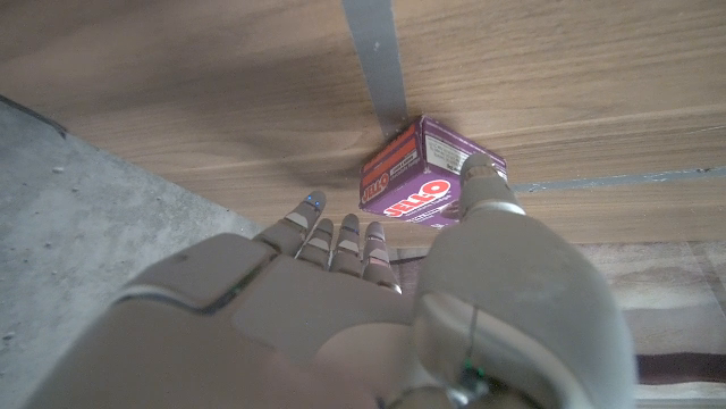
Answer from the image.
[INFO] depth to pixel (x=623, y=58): 11.3 centimeters.
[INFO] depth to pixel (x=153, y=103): 14.6 centimeters.
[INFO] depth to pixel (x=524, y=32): 10.3 centimeters.
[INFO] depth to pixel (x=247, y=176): 22.8 centimeters.
